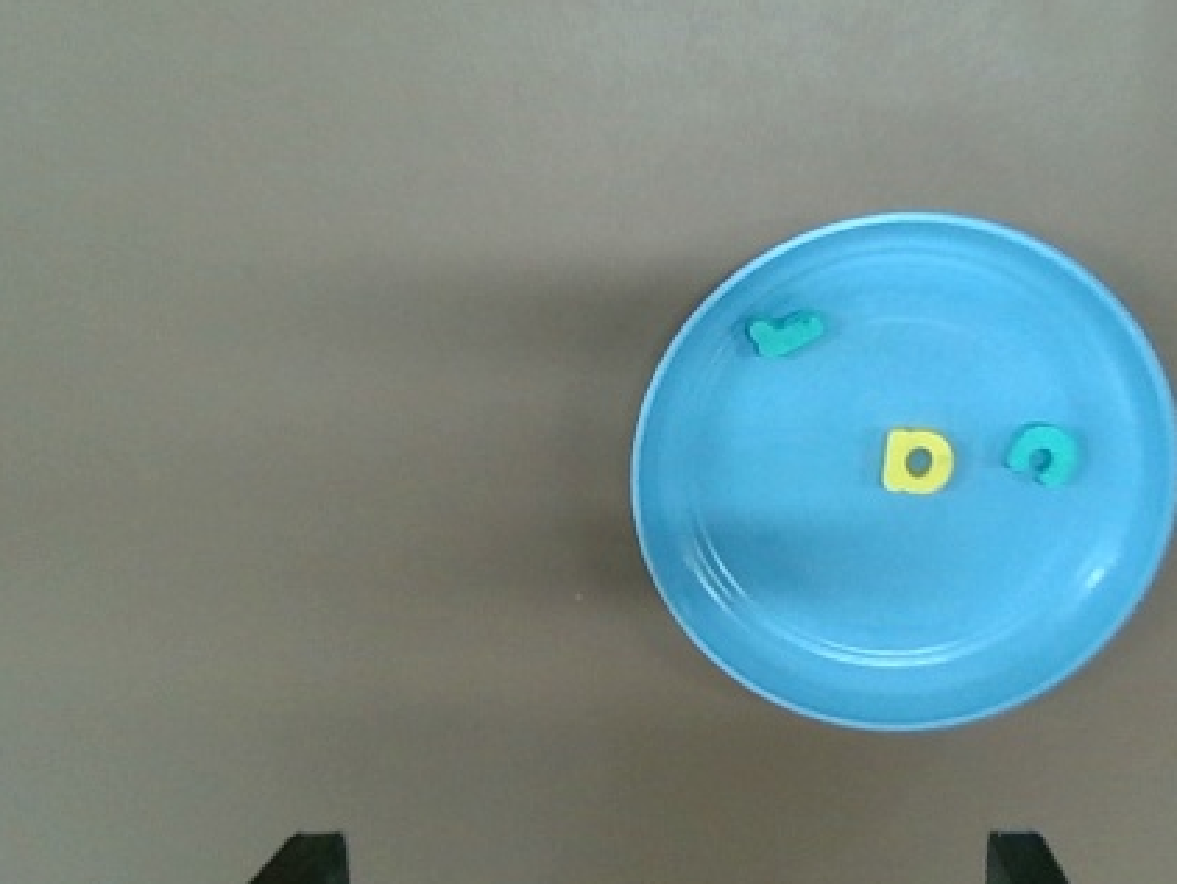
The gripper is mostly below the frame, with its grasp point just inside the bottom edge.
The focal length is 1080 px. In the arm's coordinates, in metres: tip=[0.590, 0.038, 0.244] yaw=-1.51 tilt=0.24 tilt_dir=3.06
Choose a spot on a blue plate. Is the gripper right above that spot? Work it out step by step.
Blue plate: pixel (899, 600)
Where the gripper would land: (733, 404)
Error right in the picture ≈ 0.062 m
Error up in the picture ≈ -0.079 m
Picture right, in the arm's axes = (cos(yaw), sin(yaw)) = (cos(-1.51), sin(-1.51)) = (0.061, -0.998)
Picture up, in the arm's axes = (-sin(yaw), cos(yaw)) = (0.998, 0.061)
Move = error right · picture right + error up · picture up = 0.062 · (0.061, -0.998) + (-0.079) · (0.998, 0.061) = (-0.075, -0.067) m
Goal = tip + move = (0.590, 0.038) + (-0.075, -0.067) = (0.515, -0.029) m
Length of the move = √((-0.075)² + (-0.067)²) = 0.101 m
Lined up (within 0.02 m)? 0.101 ≥ 0.02, so no
